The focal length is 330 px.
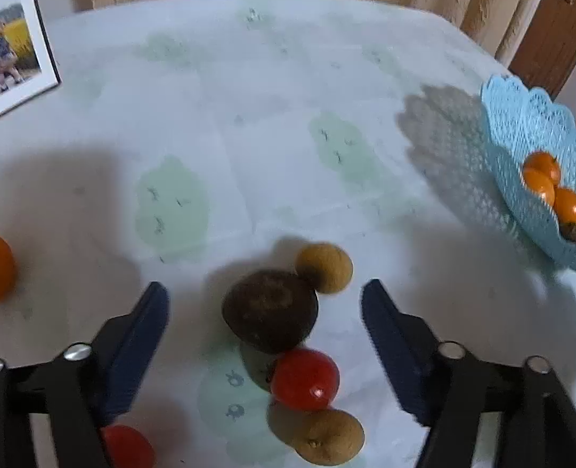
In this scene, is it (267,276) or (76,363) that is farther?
(267,276)

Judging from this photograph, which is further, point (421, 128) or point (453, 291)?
point (421, 128)

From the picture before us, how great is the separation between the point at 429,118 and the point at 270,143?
153 millimetres

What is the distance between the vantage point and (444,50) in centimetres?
36.0

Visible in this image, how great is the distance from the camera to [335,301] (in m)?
0.163

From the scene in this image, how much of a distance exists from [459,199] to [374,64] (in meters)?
0.172

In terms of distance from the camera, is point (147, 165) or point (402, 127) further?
point (402, 127)

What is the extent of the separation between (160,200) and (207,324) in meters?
0.077

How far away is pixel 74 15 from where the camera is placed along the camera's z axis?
9.30 inches

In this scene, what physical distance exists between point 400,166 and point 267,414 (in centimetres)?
18.0

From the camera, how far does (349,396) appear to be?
0.139 meters

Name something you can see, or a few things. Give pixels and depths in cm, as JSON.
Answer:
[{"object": "tan fruit", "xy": [324, 267], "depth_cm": 14.9}]

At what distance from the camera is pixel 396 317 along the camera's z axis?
9.1cm

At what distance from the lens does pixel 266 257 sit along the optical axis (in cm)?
17.0

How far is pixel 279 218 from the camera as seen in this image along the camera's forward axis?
183 mm

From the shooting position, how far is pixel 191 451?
11.5 centimetres

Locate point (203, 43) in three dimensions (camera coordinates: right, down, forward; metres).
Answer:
(-0.079, -0.181, 0.269)

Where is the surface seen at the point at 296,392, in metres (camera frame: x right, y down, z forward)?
(0.004, 0.063, 0.120)
